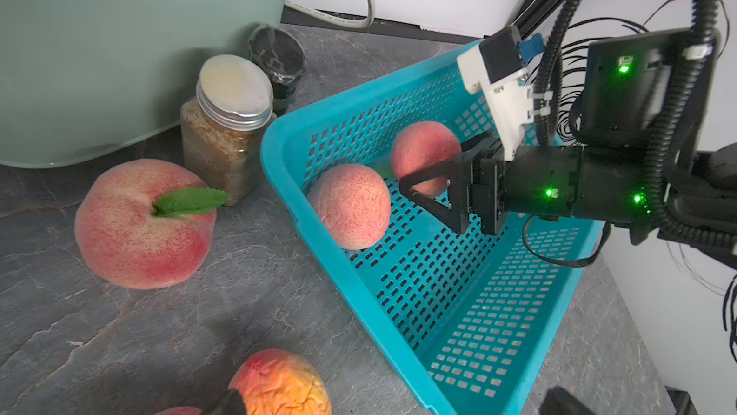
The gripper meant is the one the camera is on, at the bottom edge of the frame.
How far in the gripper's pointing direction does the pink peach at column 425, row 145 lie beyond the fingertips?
23.1 centimeters more.
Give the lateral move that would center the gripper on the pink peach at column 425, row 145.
3.1 centimeters right.
